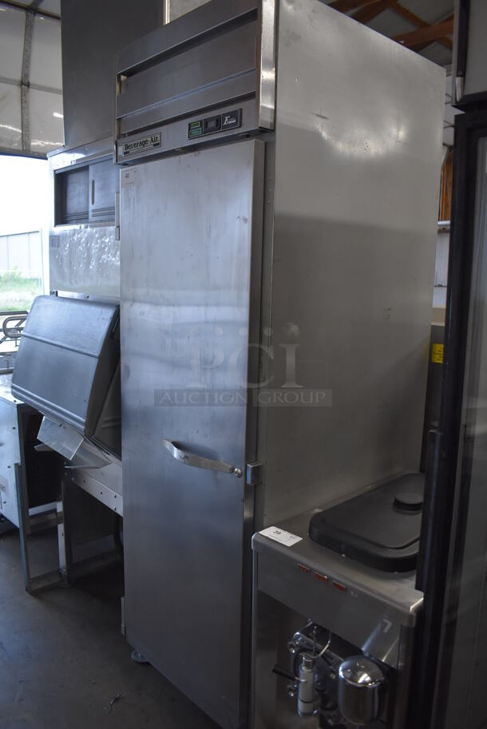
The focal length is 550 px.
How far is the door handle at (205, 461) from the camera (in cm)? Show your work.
Opposite edges: (163, 445), (241, 477)
Actual size ~ 24.7 cm
Size in pixels = sqrt((241 - 163)**2 + (477 - 445)**2) = 84 px
Distance = focal length * actual size / size in pixels = 550 * 24.7 / 84 = 161.7 cm
